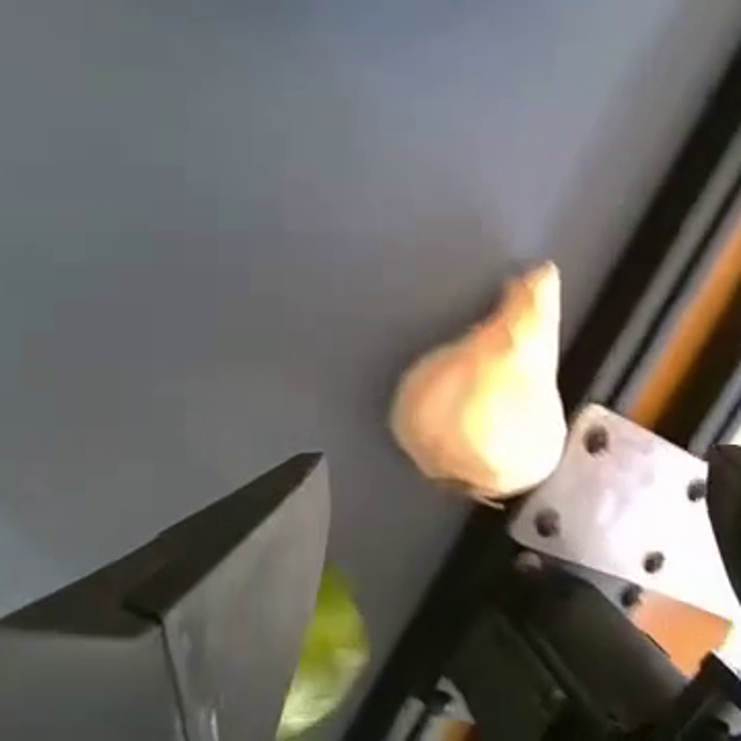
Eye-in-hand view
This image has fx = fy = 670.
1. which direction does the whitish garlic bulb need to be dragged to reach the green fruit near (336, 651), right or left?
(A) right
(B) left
(B) left
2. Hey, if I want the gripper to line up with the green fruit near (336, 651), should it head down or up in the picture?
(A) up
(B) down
(B) down
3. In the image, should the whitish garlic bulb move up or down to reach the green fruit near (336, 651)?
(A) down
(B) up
(A) down
